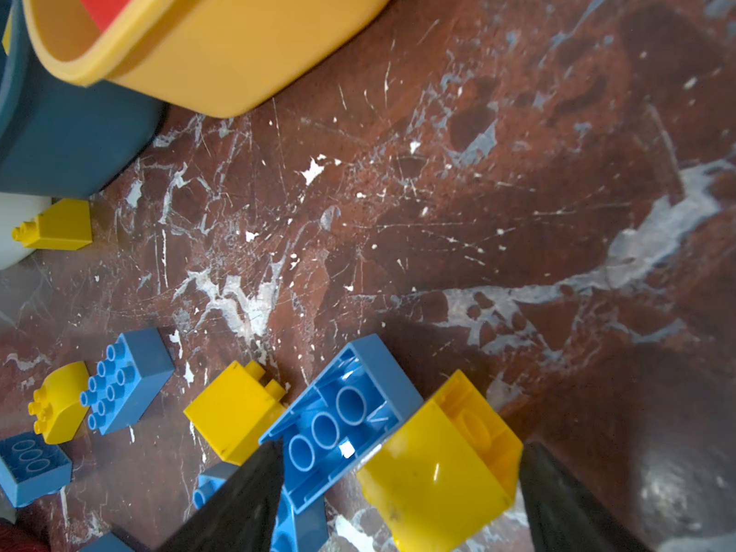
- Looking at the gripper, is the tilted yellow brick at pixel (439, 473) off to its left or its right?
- right
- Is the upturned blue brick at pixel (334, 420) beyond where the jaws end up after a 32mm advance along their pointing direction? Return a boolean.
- false
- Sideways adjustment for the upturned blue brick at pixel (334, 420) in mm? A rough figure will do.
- left 22mm
